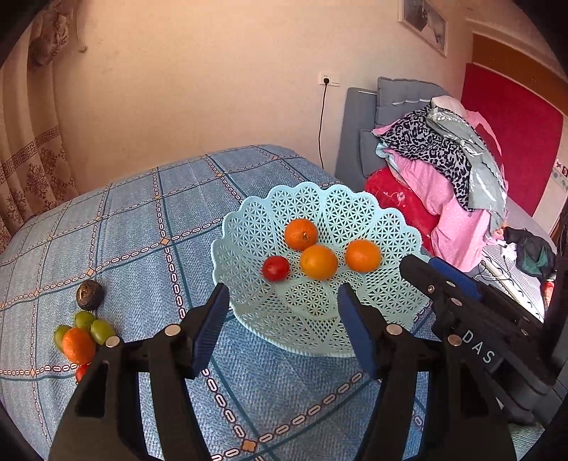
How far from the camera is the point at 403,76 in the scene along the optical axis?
4.282 ft

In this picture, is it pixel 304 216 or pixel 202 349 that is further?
pixel 304 216

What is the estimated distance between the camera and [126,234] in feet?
0.876

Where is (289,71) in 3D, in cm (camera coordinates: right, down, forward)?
(4.6, -90.8, 98.1)

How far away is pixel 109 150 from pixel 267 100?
2.878 feet

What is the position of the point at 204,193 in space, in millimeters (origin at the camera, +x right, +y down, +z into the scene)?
(-131, -68, 351)

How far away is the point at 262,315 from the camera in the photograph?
168 mm

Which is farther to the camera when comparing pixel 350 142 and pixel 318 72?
pixel 350 142

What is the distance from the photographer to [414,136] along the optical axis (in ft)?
3.666

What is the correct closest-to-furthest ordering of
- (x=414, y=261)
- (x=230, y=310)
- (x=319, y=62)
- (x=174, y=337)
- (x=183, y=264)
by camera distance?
1. (x=174, y=337)
2. (x=414, y=261)
3. (x=230, y=310)
4. (x=183, y=264)
5. (x=319, y=62)

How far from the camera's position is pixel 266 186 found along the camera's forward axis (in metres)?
0.362

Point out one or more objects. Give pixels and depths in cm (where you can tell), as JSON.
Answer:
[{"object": "dark round fruit", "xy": [89, 294]}, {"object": "light blue lattice basket", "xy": [391, 227], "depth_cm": 24.1}, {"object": "tablecloth", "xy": [141, 219], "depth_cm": 29.5}, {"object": "red tomato", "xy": [275, 268], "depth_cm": 21.8}, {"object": "small red fruit", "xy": [82, 372]}]

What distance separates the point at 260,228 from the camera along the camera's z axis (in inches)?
10.17

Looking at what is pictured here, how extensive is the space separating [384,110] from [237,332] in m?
1.556

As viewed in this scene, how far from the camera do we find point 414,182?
1.087m

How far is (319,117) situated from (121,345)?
4.852 feet

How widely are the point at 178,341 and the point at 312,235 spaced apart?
195 mm

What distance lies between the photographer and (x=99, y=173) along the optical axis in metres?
0.793
